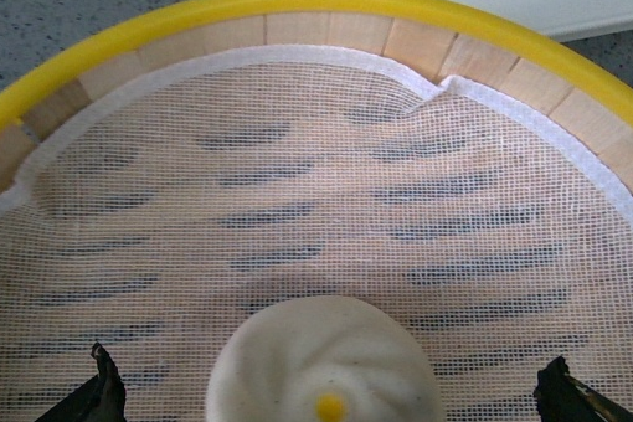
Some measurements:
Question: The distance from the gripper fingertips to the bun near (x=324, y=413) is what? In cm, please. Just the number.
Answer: 0.6

